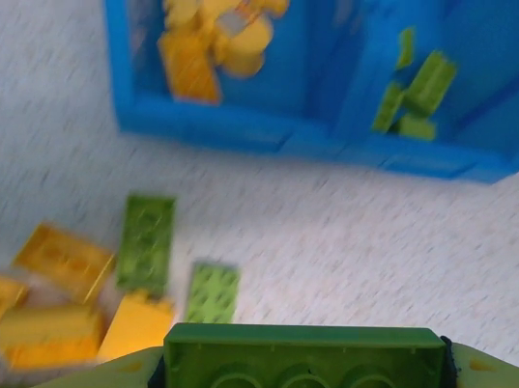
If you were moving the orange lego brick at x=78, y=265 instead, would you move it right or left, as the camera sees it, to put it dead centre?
Right.
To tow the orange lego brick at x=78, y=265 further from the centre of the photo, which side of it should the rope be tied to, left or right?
Left.
